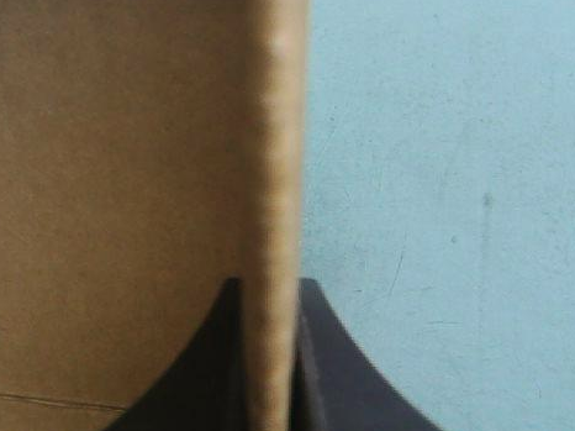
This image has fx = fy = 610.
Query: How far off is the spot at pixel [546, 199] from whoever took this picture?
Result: 43.2 centimeters or so.
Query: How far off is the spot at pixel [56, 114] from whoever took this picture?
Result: 17.7 centimeters or so.
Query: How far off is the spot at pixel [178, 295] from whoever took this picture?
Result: 19.4 centimeters or so.
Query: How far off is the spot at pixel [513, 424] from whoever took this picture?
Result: 39.3 centimeters or so.
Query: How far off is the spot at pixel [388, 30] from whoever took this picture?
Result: 45.8 centimeters or so.
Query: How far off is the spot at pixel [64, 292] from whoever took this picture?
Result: 19.6 centimeters or so.
